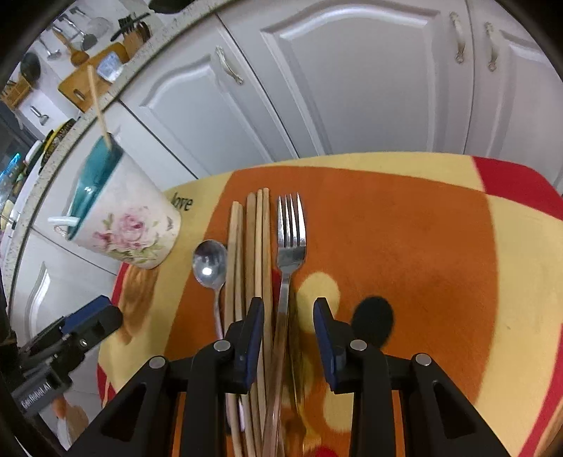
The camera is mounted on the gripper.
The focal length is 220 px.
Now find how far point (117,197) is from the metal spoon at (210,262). 112 millimetres.
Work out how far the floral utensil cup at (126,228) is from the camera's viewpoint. 173 millimetres.
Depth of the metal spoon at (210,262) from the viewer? 171 millimetres.
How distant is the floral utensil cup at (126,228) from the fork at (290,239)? 161 millimetres.
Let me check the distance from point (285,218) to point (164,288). 153 millimetres.
